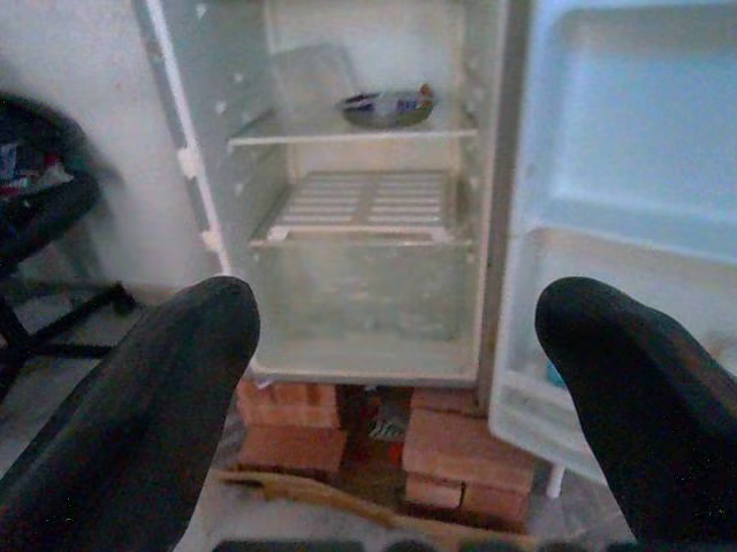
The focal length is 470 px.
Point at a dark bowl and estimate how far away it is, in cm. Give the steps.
Pixel: (386, 108)
Edge pixels: (344, 115), (435, 102)
Size in the image = √((435 - 344)² + (115 - 102)²) = 92 px
True size ≈ 13.9 cm
Depth = focal length × true size / size in the image = 470 × 13.9 / 92 = 71.0 cm
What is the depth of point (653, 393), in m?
0.07
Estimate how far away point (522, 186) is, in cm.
46.4
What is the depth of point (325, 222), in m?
0.80
